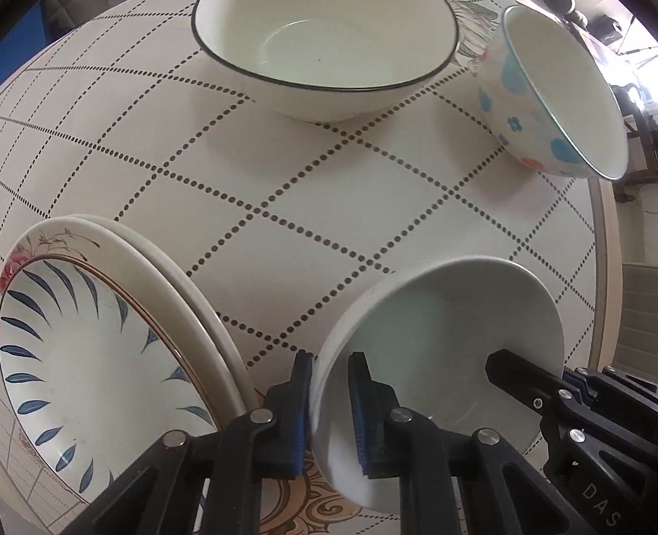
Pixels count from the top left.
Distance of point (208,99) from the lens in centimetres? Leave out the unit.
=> 13.5
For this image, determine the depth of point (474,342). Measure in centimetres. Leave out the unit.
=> 14.5
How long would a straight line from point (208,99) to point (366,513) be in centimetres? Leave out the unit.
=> 30.8
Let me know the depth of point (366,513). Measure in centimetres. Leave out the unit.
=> 16.0
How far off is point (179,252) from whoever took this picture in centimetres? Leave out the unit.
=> 13.9
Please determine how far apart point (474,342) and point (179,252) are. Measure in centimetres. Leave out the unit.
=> 17.2
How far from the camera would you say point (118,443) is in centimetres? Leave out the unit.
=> 11.7
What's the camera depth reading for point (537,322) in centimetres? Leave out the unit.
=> 12.0
